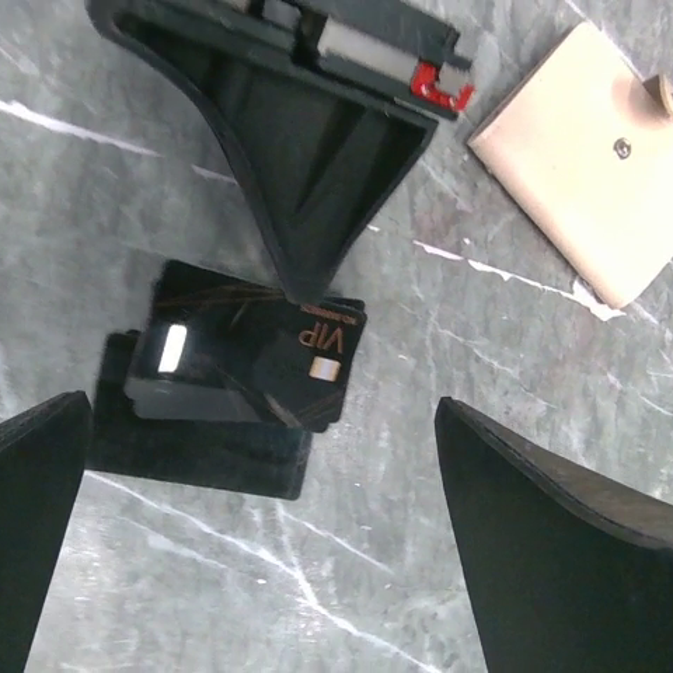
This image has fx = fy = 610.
how far is the hand from the tan card holder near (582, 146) at the finger tips ~7.9in
